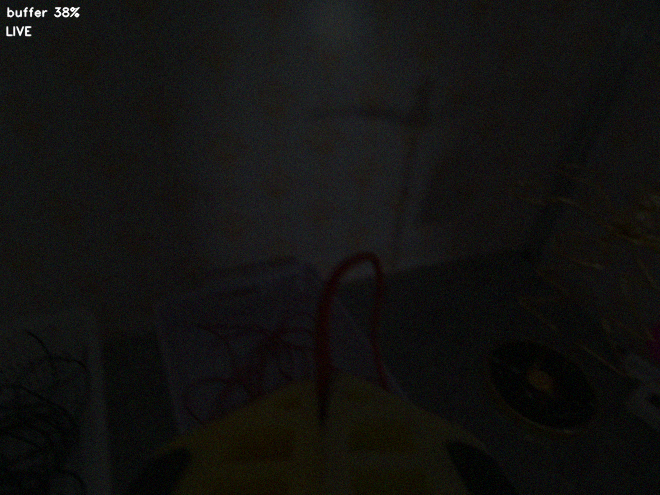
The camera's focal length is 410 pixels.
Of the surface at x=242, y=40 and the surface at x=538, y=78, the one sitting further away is the surface at x=538, y=78.
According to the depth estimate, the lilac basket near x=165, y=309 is 591 mm from the camera.
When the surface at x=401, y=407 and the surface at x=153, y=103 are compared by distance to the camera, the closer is the surface at x=401, y=407.
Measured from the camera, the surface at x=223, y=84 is 496 mm away.
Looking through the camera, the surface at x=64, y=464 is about 475 mm away.
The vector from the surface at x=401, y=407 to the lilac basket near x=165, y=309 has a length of 576 mm.
